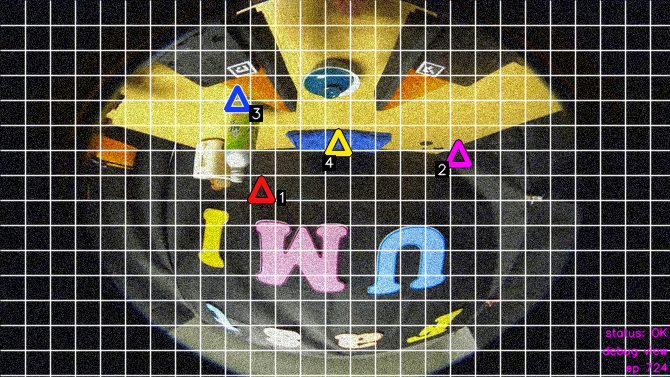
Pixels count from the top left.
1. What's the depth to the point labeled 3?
Looks like 26.8cm.
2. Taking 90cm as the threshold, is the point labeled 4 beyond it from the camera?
no
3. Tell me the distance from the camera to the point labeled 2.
63.9cm or so.
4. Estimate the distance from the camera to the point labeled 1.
Estimated at 69.0cm.
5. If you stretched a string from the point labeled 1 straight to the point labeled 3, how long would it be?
I'd say 49.1cm.
